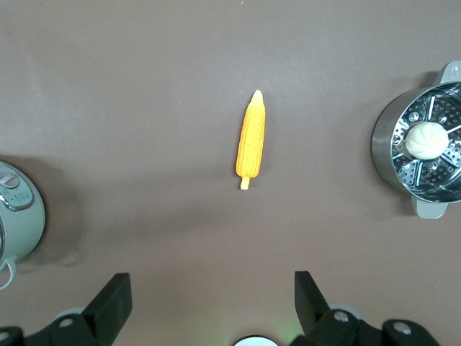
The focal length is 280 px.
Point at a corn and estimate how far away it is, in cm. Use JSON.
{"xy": [252, 137], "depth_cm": 56.9}
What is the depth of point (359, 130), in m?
0.609
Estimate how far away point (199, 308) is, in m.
0.689
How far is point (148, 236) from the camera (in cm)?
65.5
